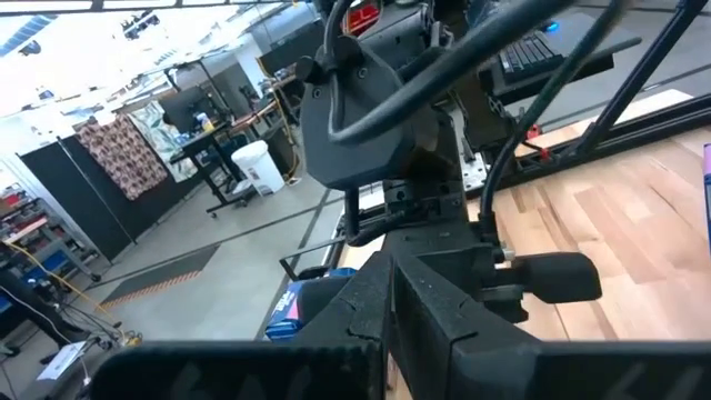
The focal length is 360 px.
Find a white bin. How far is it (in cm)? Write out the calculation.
Pixel: (252, 160)
Endpoints: (246, 146), (269, 193)
Size in pixels = √((269 - 246)² + (193 - 146)²) = 52 px
Actual size ≈ 62.8 cm
Distance = focal length × actual size / size in pixels = 360 × 62.8 / 52 = 434.8 cm
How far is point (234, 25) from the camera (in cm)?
534.6
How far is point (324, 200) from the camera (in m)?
3.577
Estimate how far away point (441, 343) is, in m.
0.062
